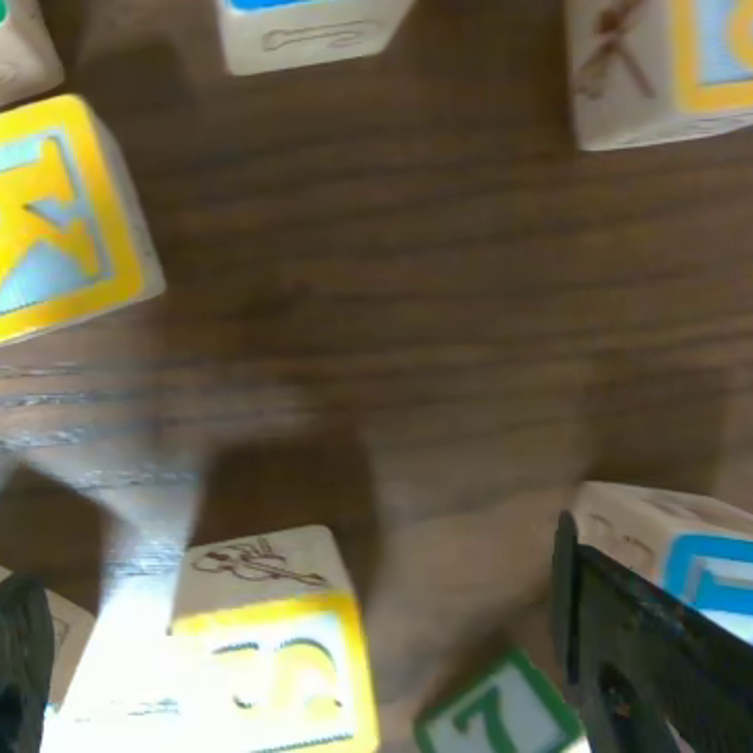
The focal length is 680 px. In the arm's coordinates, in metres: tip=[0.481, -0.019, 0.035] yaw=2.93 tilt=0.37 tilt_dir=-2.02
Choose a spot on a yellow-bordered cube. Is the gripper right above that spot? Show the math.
Yellow-bordered cube: pixel (252, 615)
Going straight down, the gripper lands at: (280, 588)
Offset right in the image ≈ -0.004 m
Offset up in the image ≈ -0.003 m
Image right, in the arm's axes = (cos(yaw), sin(yaw)) = (cos(2.93), sin(2.93)) = (-0.978, 0.210)
Image up, in the arm's axes = (-sin(yaw), cos(yaw)) = (-0.210, -0.978)
Move = offset right × image right + offset up × image up = -0.004 × (-0.978, 0.210) + (-0.003) × (-0.210, -0.978) = (0.005, 0.002) m
Target = tip + move = (0.481, -0.019) + (0.005, 0.002) = (0.486, -0.017) m
Length of the move = √(0.005² + 0.002²) = 0.005 m
Lined up (within 0.02 m)? 0.005 < 0.02, so yes
